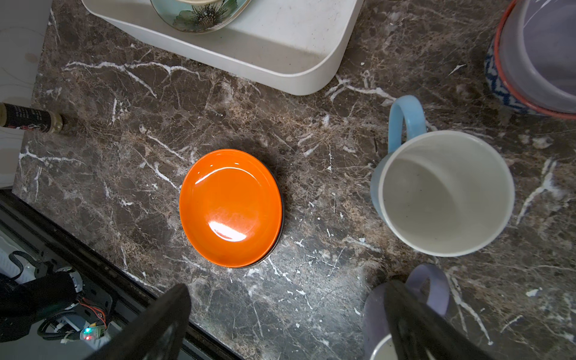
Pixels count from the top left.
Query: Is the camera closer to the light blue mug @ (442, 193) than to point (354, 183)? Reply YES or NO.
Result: YES
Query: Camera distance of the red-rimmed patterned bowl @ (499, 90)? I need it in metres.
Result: 0.181 metres
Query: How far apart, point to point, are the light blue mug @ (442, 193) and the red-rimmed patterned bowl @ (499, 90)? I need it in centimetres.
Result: 9.7 centimetres
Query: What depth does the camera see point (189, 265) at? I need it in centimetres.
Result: 32.1 centimetres
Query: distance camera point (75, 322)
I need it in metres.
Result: 0.384 metres
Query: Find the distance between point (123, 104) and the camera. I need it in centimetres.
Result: 34.9 centimetres
